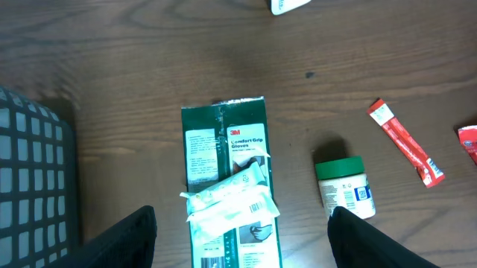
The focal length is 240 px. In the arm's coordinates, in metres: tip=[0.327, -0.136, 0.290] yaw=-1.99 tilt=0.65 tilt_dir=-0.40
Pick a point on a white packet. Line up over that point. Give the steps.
White packet: pixel (232, 200)
Spot straight below the gripper: (241, 192)
Gap right in the image ≈ -0.013 m
Gap up in the image ≈ -0.012 m
Image right, in the arm's axes = (cos(yaw), sin(yaw)) = (cos(-1.99), sin(-1.99)) = (-0.407, -0.913)
Image up, in the arm's axes = (-sin(yaw), cos(yaw)) = (0.913, -0.407)
Move = gap right × image right + gap up × image up = -0.013 × (-0.407, -0.913) + (-0.012) × (0.913, -0.407) = (-0.006, 0.017) m
Goal = tip + move = (0.327, -0.136) + (-0.006, 0.017) = (0.321, -0.119) m
Distance to move = √((-0.006)² + 0.017²) = 0.018 m
Lined up to begin with (within 0.02 m)? 0.018 < 0.02, so yes
